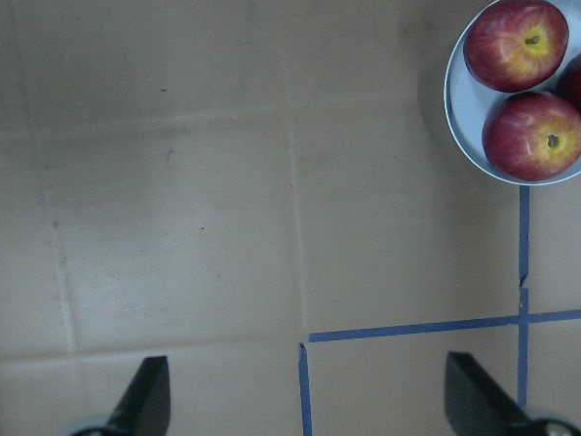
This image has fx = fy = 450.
Input: left or right of the jaws: the darker apple located at column 517, row 40
Output: Right
Input: Would you say the end effector should go up or down, in its camera view, to point directly at the darker apple located at column 517, row 40?
Output: Up
Input: Along the approach direction, how far must the gripper still advance to reach the darker apple located at column 517, row 40 (millimeters)?
Output: Around 224 mm
